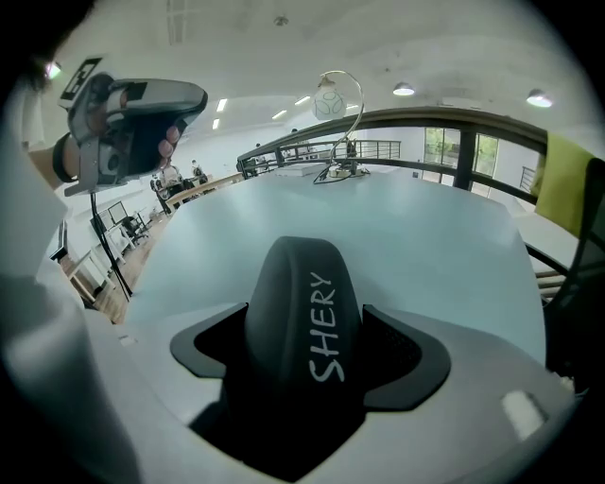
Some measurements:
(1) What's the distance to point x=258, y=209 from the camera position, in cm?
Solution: 34.4 centimeters
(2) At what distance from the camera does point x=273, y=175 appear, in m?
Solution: 0.813 meters
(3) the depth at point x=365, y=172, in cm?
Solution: 49.2 centimeters
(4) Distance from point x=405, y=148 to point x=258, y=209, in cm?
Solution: 674.3 centimeters
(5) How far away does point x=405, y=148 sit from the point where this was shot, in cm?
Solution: 442.1 centimeters
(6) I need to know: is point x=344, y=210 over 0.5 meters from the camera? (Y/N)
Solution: N
